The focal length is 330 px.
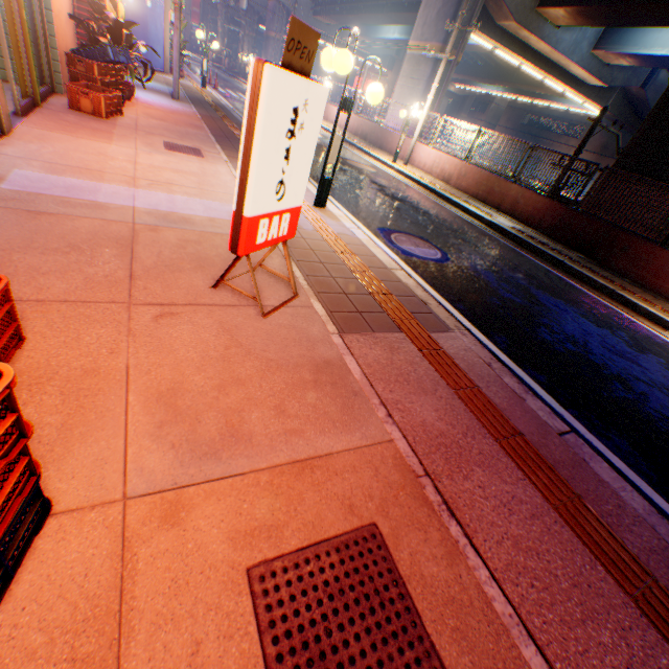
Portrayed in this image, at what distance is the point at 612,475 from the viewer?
2541 mm

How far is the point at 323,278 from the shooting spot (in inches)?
148

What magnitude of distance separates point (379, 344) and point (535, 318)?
3663 mm

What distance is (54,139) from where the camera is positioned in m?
4.79

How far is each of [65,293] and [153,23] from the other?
19793 millimetres

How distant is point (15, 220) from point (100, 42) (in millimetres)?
8204

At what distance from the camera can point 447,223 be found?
30.4 ft

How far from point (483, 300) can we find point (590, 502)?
11.6 feet

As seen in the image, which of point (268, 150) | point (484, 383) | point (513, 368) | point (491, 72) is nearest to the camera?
point (268, 150)

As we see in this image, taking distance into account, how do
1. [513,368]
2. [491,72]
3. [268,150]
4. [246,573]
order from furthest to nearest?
[491,72] → [513,368] → [268,150] → [246,573]

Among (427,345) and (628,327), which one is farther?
(628,327)

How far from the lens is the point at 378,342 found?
3.05 m

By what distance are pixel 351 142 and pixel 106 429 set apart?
1881 centimetres

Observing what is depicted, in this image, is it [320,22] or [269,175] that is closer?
[269,175]

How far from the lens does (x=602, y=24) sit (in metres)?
15.6

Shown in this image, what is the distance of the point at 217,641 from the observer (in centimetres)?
120

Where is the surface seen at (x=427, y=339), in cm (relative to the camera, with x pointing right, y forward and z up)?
(92, 334, -5)

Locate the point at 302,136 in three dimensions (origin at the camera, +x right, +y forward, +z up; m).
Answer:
(-0.23, 2.46, 1.46)

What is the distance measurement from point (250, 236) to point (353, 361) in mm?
1249

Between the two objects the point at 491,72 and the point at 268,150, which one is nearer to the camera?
the point at 268,150

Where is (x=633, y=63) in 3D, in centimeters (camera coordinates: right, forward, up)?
(1665, 1859, 1508)

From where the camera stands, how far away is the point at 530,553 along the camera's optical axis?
5.98 ft

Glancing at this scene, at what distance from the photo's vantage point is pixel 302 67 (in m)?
2.21
